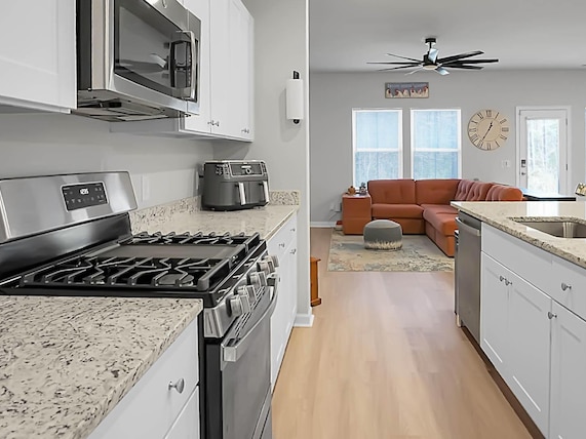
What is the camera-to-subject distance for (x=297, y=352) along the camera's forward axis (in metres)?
3.65

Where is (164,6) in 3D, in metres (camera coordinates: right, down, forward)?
(-0.45, -0.74, 2.06)

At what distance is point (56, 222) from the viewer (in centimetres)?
178

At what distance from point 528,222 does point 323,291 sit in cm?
254

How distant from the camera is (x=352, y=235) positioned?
9.31 metres

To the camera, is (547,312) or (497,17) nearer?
(547,312)

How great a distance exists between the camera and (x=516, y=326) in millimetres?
2596

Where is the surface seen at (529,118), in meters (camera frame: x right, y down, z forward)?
(4.02, -1.72, 9.96)

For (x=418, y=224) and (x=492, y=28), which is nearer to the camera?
(x=492, y=28)

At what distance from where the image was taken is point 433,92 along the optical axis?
10.0 m

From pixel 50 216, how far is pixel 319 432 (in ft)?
4.89

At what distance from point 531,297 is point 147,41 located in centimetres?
176

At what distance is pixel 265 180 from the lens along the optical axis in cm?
386

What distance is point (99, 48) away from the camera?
159cm

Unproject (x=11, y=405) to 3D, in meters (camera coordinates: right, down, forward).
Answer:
(-0.37, 0.25, 0.78)

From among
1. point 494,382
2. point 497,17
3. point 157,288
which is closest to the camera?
point 157,288

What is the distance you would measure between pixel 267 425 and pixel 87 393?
1448 millimetres

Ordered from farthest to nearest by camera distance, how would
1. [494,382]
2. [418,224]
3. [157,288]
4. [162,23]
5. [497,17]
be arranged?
[418,224]
[497,17]
[494,382]
[162,23]
[157,288]

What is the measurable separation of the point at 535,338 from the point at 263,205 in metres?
2.02

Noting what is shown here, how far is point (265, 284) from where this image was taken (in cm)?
199

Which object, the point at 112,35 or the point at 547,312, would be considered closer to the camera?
the point at 112,35

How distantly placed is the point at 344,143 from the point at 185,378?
9191 mm

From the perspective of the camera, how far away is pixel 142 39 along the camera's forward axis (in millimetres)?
1885
